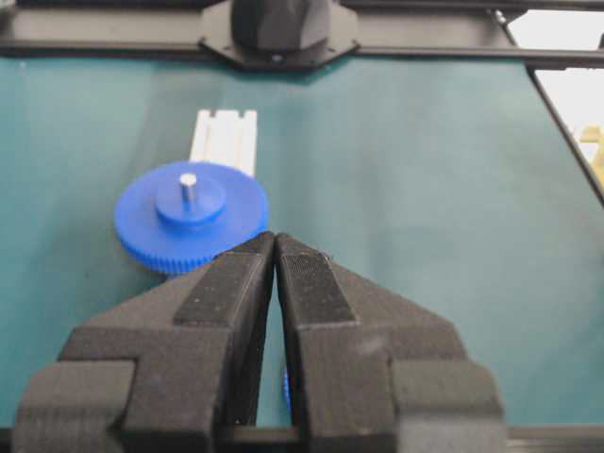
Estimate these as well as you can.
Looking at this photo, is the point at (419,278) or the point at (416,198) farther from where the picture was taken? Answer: the point at (416,198)
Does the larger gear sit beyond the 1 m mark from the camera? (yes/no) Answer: no
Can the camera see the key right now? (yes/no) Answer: no
